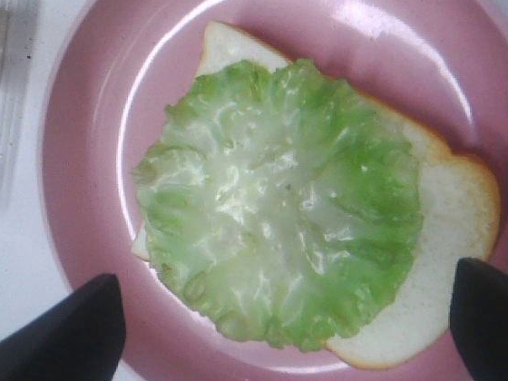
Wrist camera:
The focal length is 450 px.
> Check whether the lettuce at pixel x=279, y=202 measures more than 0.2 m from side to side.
No.
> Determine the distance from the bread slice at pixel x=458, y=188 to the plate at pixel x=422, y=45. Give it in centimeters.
The distance from the bread slice at pixel x=458, y=188 to the plate at pixel x=422, y=45 is 5.5 cm.
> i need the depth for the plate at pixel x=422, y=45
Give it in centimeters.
Seen from the camera, the plate at pixel x=422, y=45 lies at a depth of 17.0 cm.
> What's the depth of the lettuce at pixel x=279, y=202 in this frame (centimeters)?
From the viewpoint of this photo, the lettuce at pixel x=279, y=202 is 17.2 cm away.
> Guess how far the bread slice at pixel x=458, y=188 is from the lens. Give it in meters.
From the lens, the bread slice at pixel x=458, y=188 is about 0.158 m away.
